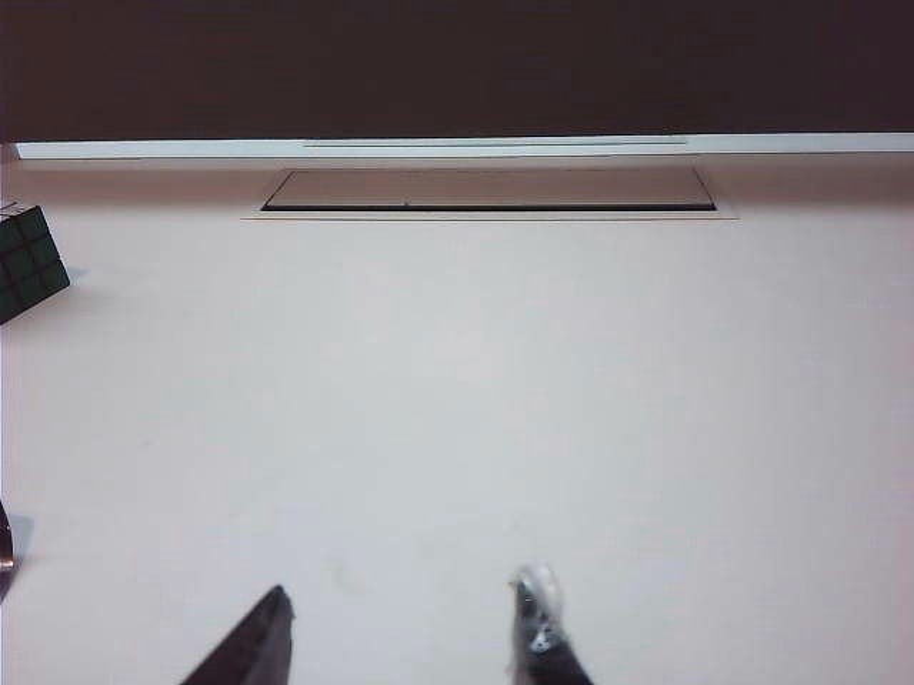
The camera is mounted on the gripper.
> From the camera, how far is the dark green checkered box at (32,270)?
Approx. 419mm
